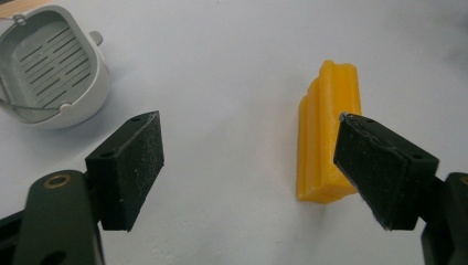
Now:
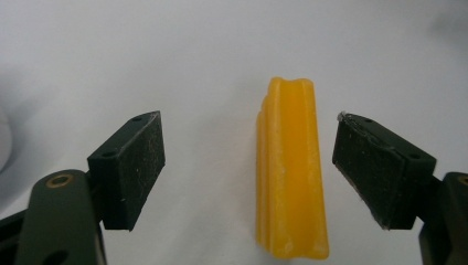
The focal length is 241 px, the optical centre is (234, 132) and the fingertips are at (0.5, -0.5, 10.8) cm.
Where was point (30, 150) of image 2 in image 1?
[113, 105]
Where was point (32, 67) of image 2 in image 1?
[122, 44]
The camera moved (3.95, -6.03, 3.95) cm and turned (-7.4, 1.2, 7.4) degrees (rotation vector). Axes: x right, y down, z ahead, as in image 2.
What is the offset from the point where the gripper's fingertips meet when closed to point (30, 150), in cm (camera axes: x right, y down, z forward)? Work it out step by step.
Same point in image 1: (113, 105)
Lens distortion: small
Corrected for the turn = (113, 105) rotated by (7.4, -1.2, -7.4) degrees = (100, 89)
Disparity in x = 100 - 30 = 70 px
Pixels from centre = 100 - 234 = -134 px
Depth = (focal length * move right - pixels from centre * move ahead) / disparity = (241 * 3.95 - (-134) * 3.95) / 70 = (951.95 - (-529.3)) / 70 = 1481.25 / 70 = 21.2 cm
Right of the camera: about -18.2 cm
Down from the camera: about 1.6 cm
Offset = (right, down, depth) - fingertips = (-18.2, 1.6, 21.2) - (0.5, -0.5, 10.8) = (-18.7, 2.1, 10.4) cm
If I closed now, would that point be between the fingertips? no
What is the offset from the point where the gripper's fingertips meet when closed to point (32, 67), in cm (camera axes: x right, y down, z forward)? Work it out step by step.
Same point in image 1: (122, 44)
Lens distortion: small
Corrected for the turn = (122, 44) rotated by (7.4, -1.2, -7.4) degrees = (96, 23)
Disparity in x = 96 - 32 = 64 px
Pixels from centre = 96 - 234 = -138 px
Depth = (focal length * move right - pixels from centre * move ahead) / disparity = (241 * 3.95 - (-138) * 3.95) / 64 = (951.95 - (-545.1)) / 64 = 1497.05 / 64 = 23.4 cm
Right of the camera: about -19.9 cm
Down from the camera: about -6.4 cm
Offset = (right, down, depth) - fingertips = (-19.9, -6.4, 23.4) - (0.5, -0.5, 10.8) = (-20.4, -5.9, 12.6) cm
If I closed now, would that point be between the fingertips? no
